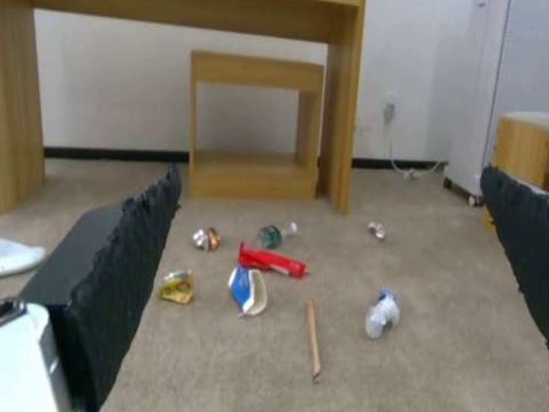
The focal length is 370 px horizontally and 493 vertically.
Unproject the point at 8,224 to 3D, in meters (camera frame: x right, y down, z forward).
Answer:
(-0.897, 0.045, 1.302)

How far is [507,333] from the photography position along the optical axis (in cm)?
97.1

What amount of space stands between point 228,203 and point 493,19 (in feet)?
4.676

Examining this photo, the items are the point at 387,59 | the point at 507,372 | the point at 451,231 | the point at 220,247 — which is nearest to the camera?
the point at 507,372

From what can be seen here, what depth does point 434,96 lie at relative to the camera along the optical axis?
220.8cm

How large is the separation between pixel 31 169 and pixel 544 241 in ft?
5.969

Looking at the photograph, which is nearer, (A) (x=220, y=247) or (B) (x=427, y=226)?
(A) (x=220, y=247)

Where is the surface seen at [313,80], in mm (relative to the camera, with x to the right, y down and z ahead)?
(173, -416, 1580)

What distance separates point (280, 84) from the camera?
5.142 feet

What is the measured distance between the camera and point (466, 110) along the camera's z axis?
1831mm

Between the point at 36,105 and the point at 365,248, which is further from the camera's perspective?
the point at 36,105

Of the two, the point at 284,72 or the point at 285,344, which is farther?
the point at 284,72

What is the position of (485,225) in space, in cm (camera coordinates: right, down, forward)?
(97.5, 6.7, 160.5)

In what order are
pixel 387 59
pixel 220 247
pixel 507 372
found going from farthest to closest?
pixel 387 59 → pixel 220 247 → pixel 507 372

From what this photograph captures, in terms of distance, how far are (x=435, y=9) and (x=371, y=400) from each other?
1.945m

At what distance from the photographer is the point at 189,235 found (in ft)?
4.318

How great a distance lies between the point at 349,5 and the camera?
1415 mm

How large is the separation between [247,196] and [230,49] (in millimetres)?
682

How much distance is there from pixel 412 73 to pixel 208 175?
1.356 meters

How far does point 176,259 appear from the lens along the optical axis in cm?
118.6

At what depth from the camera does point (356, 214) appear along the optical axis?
5.271 feet

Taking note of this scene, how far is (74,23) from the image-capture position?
71.31 inches

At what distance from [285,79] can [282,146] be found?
549mm
